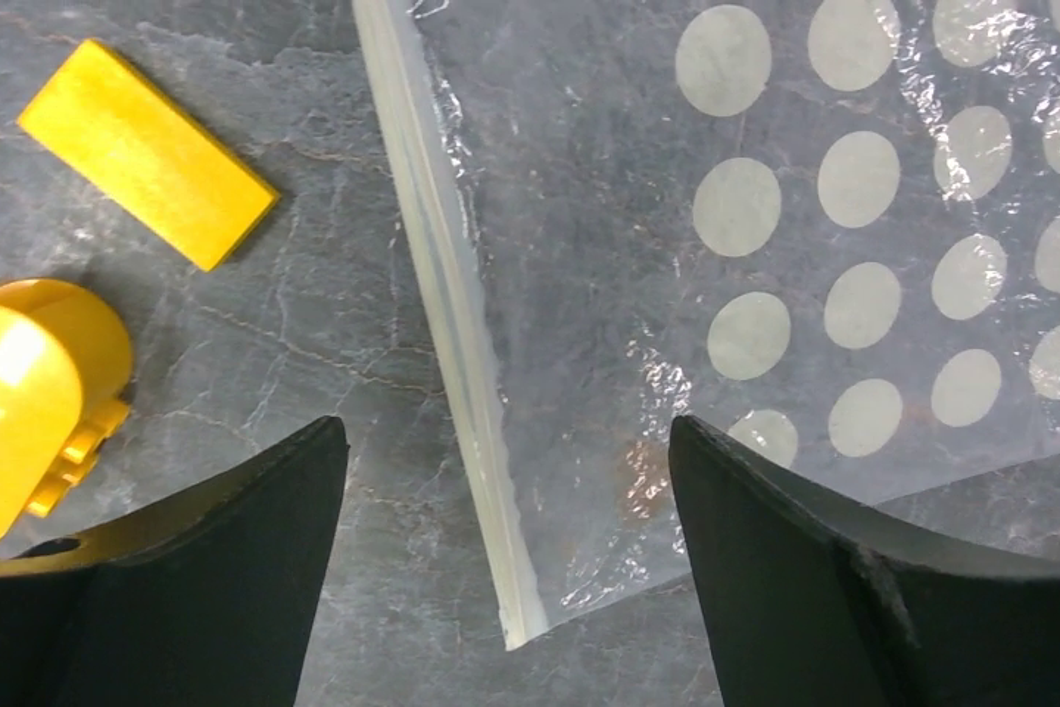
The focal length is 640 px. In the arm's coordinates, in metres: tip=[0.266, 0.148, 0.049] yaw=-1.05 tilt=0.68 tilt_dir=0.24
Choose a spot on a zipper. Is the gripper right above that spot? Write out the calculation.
Zipper: at (461, 295)
Spot straight below the gripper: (478, 380)
Error right in the image ~ -0.005 m
Error up in the image ~ 0.025 m
Image right, in the arm's axes = (cos(yaw), sin(yaw)) = (cos(-1.05), sin(-1.05)) = (0.498, -0.867)
Image up, in the arm's axes = (-sin(yaw), cos(yaw)) = (0.867, 0.498)
Move = error right * image right + error up * image up = -0.005 * (0.498, -0.867) + 0.025 * (0.867, 0.498) = (0.019, 0.017) m
Target = tip + move = (0.266, 0.148) + (0.019, 0.017) = (0.285, 0.165) m
Length of the move = sqrt(0.019**2 + 0.017**2) = 0.025 m
Lined up (within 0.02 m)? 0.025 >= 0.02, so no
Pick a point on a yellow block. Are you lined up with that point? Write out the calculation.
Yellow block: at (143, 155)
Spot straight below the gripper: (478, 380)
Error right in the image ~ -0.080 m
Error up in the image ~ 0.062 m
Image right, in the arm's axes = (cos(yaw), sin(yaw)) = (cos(-1.05), sin(-1.05)) = (0.498, -0.867)
Image up, in the arm's axes = (-sin(yaw), cos(yaw)) = (0.867, 0.498)
Move = error right * image right + error up * image up = -0.080 * (0.498, -0.867) + 0.062 * (0.867, 0.498) = (0.014, 0.100) m
Target = tip + move = (0.266, 0.148) + (0.014, 0.100) = (0.280, 0.248) m
Length of the move = sqrt(0.014**2 + 0.100**2) = 0.101 m
Lined up (within 0.02 m)? 0.101 >= 0.02, so no
